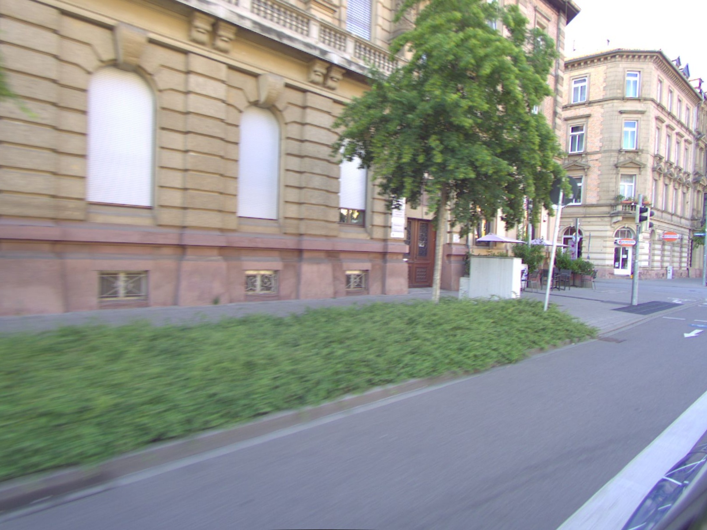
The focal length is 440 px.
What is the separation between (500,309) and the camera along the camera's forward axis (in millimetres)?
7966

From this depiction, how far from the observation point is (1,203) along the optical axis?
23.9 ft

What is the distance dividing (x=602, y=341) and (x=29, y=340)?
9.09 m

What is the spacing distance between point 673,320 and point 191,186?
12158 mm

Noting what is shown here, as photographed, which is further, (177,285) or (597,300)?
(597,300)

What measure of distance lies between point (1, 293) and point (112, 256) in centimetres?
195

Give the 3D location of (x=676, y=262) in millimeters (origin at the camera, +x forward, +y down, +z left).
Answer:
(39583, -198, -27604)

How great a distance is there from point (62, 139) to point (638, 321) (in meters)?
13.4

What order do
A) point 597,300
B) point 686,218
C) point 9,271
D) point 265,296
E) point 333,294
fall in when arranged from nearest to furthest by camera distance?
point 9,271 < point 265,296 < point 333,294 < point 597,300 < point 686,218

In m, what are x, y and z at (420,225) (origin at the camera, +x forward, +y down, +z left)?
(16.34, -1.39, -2.44)

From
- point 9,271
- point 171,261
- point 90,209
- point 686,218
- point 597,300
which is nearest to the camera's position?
point 9,271

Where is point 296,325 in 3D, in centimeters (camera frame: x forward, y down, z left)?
(686, 92, 90)

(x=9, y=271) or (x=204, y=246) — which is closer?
(x=9, y=271)

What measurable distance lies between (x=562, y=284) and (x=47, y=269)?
20.8 meters

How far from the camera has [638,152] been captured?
108 ft

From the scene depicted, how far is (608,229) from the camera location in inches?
1309

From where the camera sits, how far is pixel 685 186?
39871 millimetres

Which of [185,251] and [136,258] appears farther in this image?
[185,251]

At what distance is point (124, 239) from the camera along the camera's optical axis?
878cm

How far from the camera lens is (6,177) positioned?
24.0ft

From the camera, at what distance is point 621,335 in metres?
9.26

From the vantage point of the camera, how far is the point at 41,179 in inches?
302

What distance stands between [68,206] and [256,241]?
4151 mm
